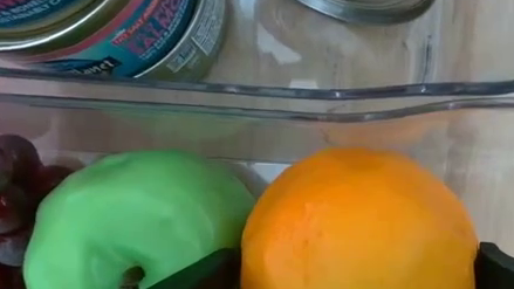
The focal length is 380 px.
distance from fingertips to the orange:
2.5 centimetres
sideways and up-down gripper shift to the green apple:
6.1 centimetres left, 0.7 centimetres up
